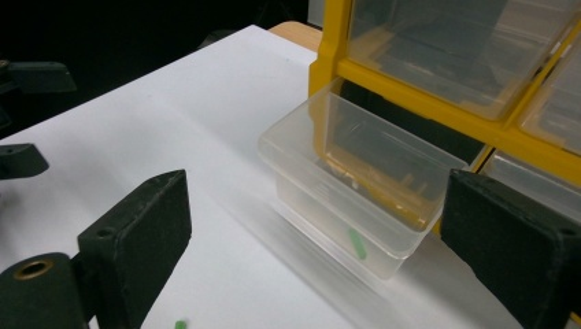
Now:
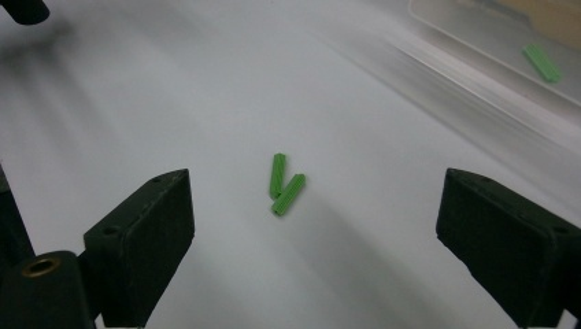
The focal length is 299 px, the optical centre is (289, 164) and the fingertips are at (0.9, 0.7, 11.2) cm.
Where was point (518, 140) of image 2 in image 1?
[354, 294]
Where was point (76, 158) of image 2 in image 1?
out of view
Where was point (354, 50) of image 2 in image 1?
[246, 215]
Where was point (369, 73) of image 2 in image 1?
[255, 237]
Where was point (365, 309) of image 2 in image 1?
out of view
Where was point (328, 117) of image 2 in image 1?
[221, 281]
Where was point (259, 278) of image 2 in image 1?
out of view
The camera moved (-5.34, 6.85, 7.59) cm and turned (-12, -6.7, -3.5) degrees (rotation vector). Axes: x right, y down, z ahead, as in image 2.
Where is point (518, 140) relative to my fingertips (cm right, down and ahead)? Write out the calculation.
In image 1: (354, 294)
Lens distortion: small
With the camera's turn undone = (354, 294) rotated by (12, 6.7, 3.5) degrees = (380, 232)
Parallax in x = 380 - 518 = -138 px
Pixels from centre = 380 - 289 = 91 px
Depth = (focal length × move right - pixels from centre × move ahead) / parallax = (299 × (-5.34) - 91 × 7.59) / (-138) = (-1596.66 - 690.69) / (-138) = -2287.35 / (-138) = 16.6 cm
Right of the camera = (x - centre x) × depth / focal length = (518 - 289) × 16.6 / 299 = 12.7 cm
Down from the camera = (y - centre y) × depth / focal length = (140 - 164) × 16.6 / 299 = -1.3 cm
From the fingertips = (right, down, depth) - fingertips = (12.7, -1.3, 16.6) - (0.9, 0.7, 11.2) = (11.8, -2.0, 5.4) cm
Between the fingers? no
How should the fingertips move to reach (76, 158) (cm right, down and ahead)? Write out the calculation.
In image 1: out of view, so can't triangulate
Depth ≈ 18.6 cm
Right of the camera ≈ -13.5 cm
Down from the camera ≈ -0.4 cm
From the fingertips = (right, down, depth) - fingertips = (-13.5, -0.4, 18.6) - (0.9, 0.7, 11.2) = (-14.4, -1.1, 7.4) cm
Between the fingers? no
